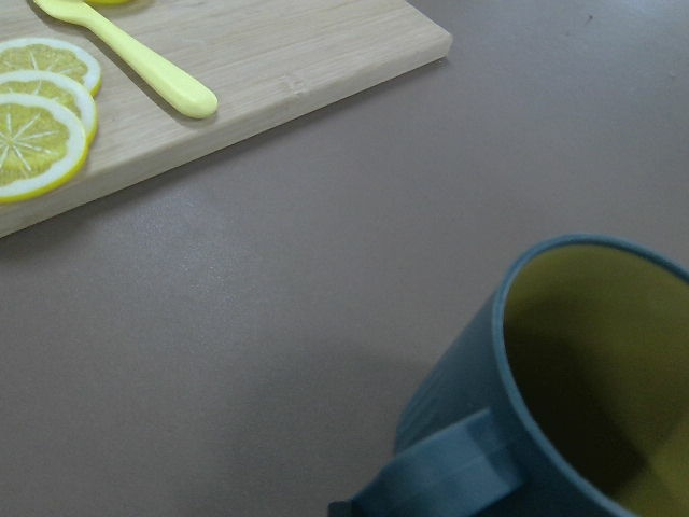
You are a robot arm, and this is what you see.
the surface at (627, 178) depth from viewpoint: 33 centimetres
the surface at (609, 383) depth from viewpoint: 18 centimetres
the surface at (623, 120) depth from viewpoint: 37 centimetres
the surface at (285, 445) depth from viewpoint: 19 centimetres
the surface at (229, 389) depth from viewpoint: 20 centimetres
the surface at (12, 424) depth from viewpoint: 17 centimetres
